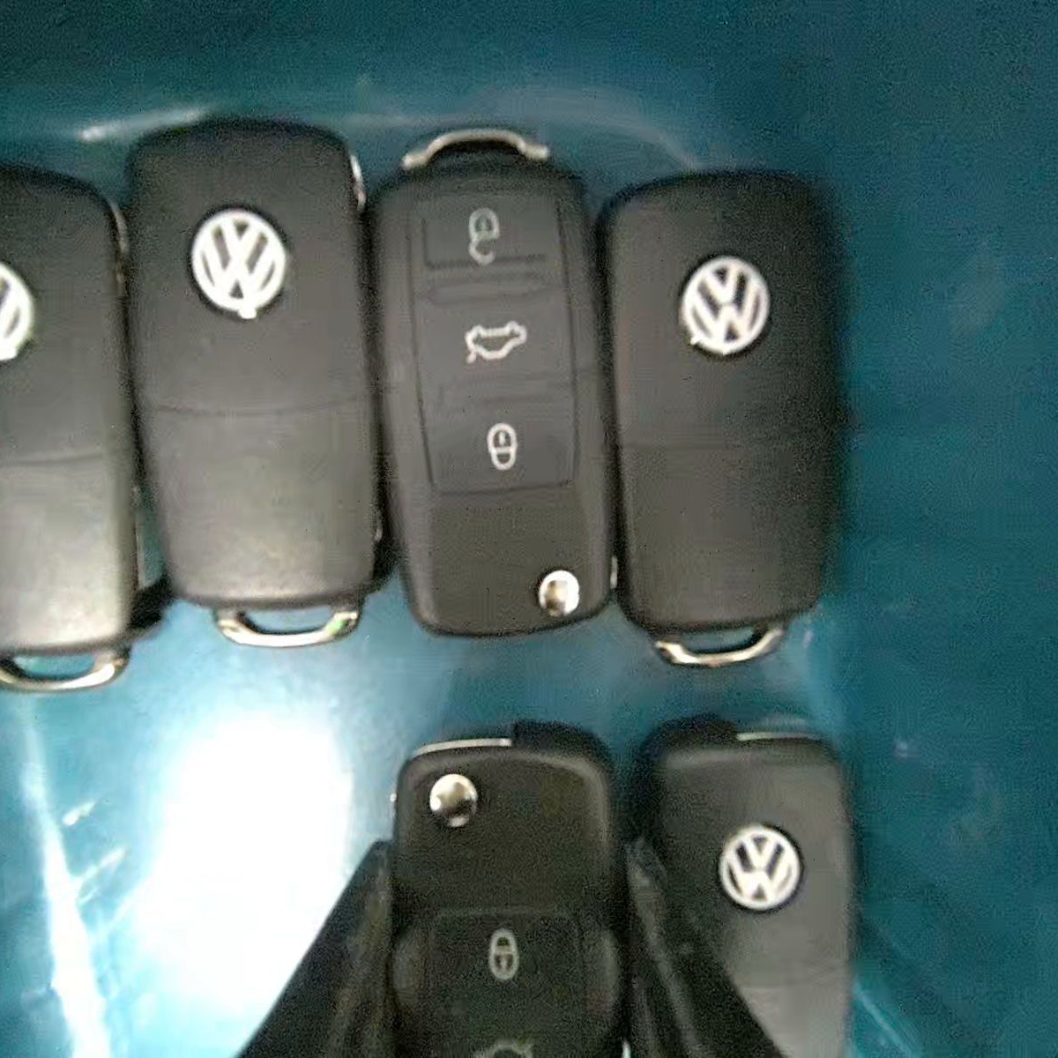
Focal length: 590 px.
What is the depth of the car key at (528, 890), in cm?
7.6
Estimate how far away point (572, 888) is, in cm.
7.6
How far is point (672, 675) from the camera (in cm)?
10.0
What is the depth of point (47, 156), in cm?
8.2
